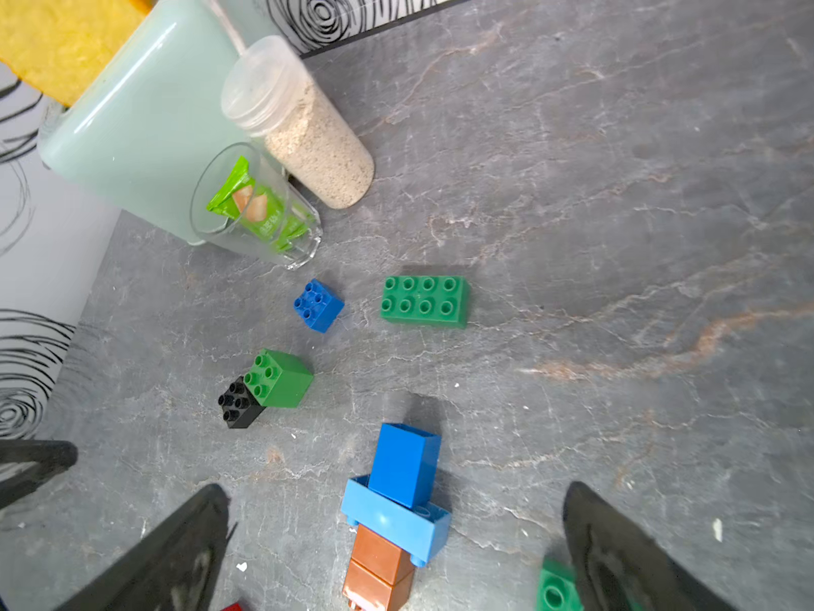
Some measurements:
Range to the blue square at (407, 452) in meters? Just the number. 0.214
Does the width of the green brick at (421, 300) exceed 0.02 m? yes
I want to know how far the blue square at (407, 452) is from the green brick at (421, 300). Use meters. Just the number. 0.098
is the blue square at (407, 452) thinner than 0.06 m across yes
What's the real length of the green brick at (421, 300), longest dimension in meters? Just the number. 0.065
